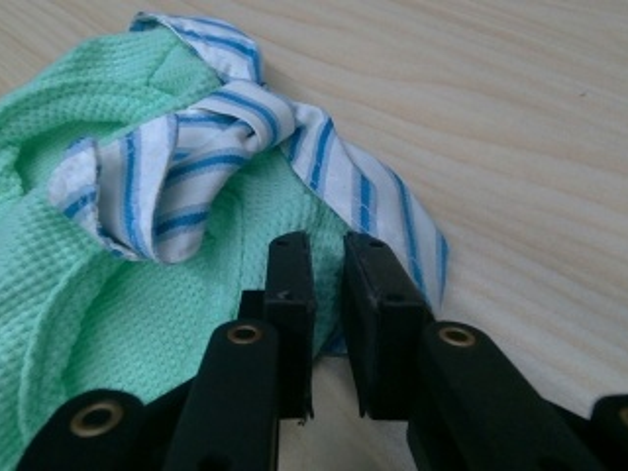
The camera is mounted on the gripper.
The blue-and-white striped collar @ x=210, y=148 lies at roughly 10cm from the camera.
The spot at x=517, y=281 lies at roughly 12cm from the camera.
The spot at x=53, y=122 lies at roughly 13cm from the camera.
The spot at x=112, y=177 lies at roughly 9cm from the camera.
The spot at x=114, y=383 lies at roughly 9cm from the camera.
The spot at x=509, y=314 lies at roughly 12cm from the camera.
